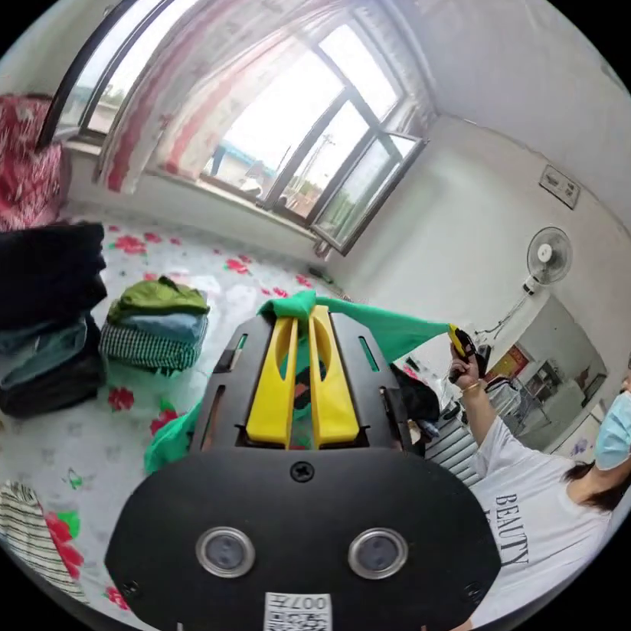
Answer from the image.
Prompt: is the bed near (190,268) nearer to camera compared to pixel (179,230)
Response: Yes

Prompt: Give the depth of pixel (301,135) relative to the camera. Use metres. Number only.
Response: 1.521

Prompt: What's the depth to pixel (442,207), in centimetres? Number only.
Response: 174.7

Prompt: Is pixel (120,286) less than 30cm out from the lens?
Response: No

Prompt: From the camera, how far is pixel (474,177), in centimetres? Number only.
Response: 149.7

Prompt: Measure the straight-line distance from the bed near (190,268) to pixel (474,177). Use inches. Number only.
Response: 100.8

